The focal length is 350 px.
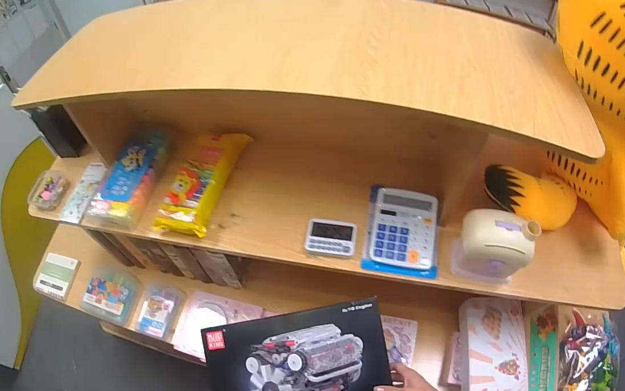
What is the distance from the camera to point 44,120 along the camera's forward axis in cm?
72.2

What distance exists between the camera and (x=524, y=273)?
23.60 inches

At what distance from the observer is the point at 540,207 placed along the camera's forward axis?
1.945 feet

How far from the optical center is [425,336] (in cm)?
78.9

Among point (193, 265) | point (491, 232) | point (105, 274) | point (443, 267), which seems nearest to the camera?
point (491, 232)

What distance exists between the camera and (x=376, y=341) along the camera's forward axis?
55.2 cm

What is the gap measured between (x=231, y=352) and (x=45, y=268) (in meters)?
0.89

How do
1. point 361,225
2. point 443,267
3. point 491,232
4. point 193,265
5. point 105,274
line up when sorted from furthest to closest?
point 105,274
point 193,265
point 361,225
point 443,267
point 491,232

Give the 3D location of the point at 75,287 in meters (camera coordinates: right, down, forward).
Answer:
(-0.758, 0.265, 0.908)

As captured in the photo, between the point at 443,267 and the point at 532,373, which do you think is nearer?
the point at 443,267

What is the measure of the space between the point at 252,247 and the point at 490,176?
496mm

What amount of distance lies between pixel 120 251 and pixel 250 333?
1.845ft

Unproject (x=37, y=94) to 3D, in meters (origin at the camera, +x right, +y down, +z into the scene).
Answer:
(-0.587, -0.249, 0.568)

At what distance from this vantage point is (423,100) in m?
0.44

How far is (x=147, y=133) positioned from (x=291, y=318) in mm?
590

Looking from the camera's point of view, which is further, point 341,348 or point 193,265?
point 193,265

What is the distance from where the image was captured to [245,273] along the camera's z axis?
0.91m

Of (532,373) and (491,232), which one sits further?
(532,373)

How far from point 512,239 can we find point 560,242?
25.4 cm

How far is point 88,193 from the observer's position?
75.3 centimetres

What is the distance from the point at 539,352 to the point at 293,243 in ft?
2.41

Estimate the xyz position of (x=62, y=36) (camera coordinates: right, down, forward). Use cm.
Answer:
(-213.8, -150.9, 227.8)

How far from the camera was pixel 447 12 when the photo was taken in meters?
0.62
